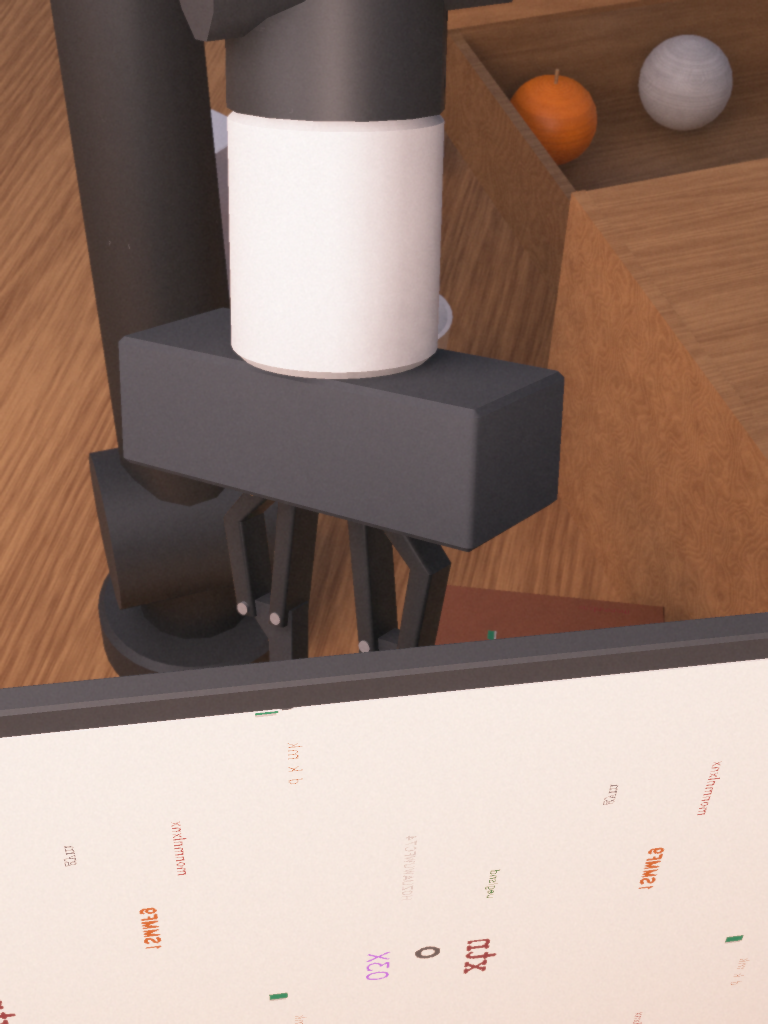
### quick check: the ball at pixel x=685, y=82 or pixel x=226, y=585 closer to cam?
pixel x=226, y=585

### Measure how far pixel x=240, y=937 and pixel x=190, y=396 are from each other.
7.2 in

### Which would the camera see as farther away: pixel x=549, y=641 or pixel x=190, y=396?
pixel x=190, y=396

### Please report the distance between the lens and pixel x=113, y=651.
36.1 in

